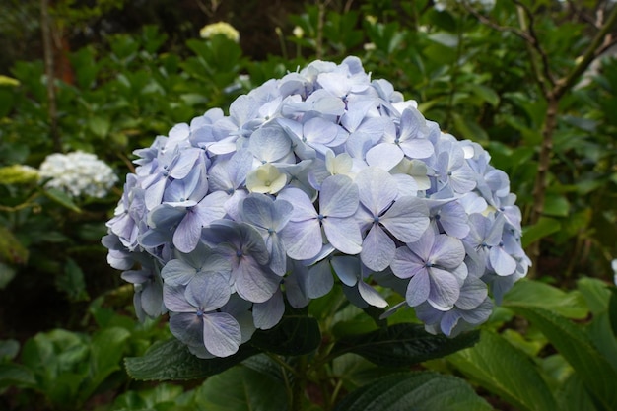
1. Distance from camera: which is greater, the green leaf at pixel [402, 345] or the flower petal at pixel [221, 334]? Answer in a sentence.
As for the green leaf at pixel [402, 345] and the flower petal at pixel [221, 334], the farther away is the green leaf.
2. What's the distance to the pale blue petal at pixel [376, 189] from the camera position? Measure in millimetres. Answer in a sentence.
The distance from the camera to the pale blue petal at pixel [376, 189] is 324 mm.
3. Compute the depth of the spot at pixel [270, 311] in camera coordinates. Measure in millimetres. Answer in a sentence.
By my estimate, the spot at pixel [270, 311] is 327 mm from the camera.
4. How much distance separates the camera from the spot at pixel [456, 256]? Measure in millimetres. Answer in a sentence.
Seen from the camera, the spot at pixel [456, 256] lies at a depth of 331 mm.
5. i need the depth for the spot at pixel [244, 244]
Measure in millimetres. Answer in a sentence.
The distance between the lens and the spot at pixel [244, 244] is 318 mm.
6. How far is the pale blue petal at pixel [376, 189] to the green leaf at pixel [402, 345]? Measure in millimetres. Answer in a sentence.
As the crow flies, the pale blue petal at pixel [376, 189] to the green leaf at pixel [402, 345] is 117 mm.
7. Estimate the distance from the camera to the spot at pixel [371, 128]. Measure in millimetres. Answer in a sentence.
By my estimate, the spot at pixel [371, 128] is 355 mm from the camera.
